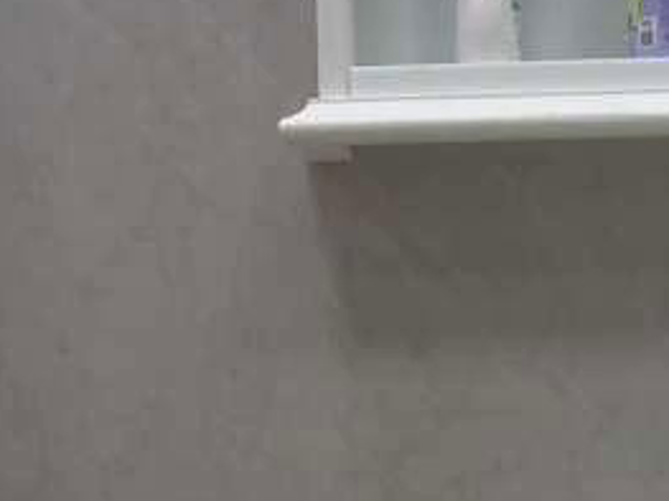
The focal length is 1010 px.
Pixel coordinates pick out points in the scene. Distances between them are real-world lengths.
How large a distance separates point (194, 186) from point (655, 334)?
324 millimetres

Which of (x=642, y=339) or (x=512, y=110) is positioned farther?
(x=642, y=339)

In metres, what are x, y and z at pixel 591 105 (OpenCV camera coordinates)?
(0.138, -0.076, 0.551)

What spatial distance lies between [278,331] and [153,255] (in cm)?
10.0

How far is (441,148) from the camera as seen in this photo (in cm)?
67.5

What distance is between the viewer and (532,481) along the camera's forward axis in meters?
0.668

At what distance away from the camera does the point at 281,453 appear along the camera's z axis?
685 millimetres

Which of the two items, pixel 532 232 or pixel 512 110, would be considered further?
pixel 532 232

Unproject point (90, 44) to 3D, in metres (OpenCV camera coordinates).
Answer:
(-0.162, -0.134, 0.699)

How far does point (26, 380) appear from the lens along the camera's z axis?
0.702 metres

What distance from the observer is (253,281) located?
2.254ft

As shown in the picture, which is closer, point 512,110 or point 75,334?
point 512,110

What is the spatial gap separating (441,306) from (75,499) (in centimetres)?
29.2

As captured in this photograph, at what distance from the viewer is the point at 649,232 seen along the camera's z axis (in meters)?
0.662

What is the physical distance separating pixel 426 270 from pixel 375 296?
3.8 centimetres

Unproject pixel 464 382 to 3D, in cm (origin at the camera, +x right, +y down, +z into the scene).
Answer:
(8.8, 9.0, 67.3)

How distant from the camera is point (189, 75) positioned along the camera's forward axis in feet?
2.273

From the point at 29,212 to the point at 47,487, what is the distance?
0.631 ft

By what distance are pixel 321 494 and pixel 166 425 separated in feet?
0.388

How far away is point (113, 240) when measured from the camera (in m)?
0.696

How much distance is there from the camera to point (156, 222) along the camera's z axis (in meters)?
0.694
